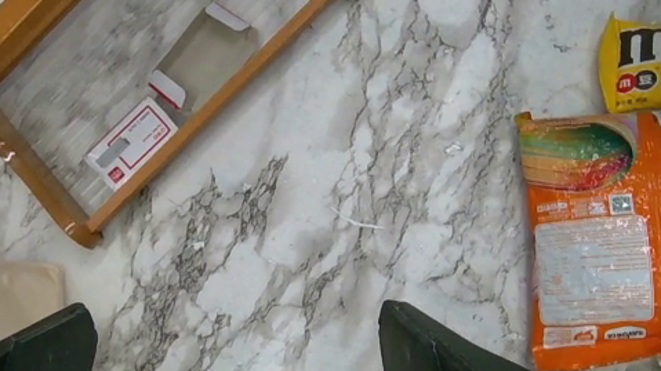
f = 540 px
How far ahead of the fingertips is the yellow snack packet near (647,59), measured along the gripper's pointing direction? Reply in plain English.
Projected onto the approach axis, the distance from the fingertips to the yellow snack packet near (647,59) comes to 8.6 inches.
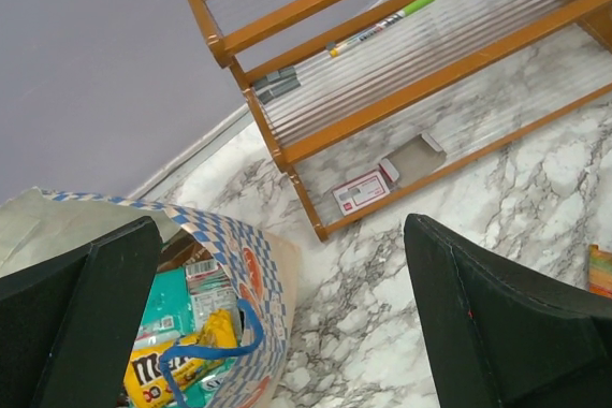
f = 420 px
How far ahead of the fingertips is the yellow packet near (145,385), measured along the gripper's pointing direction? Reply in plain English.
Projected onto the approach axis, the distance from the fingertips to the yellow packet near (145,385) comes to 0.8 inches.
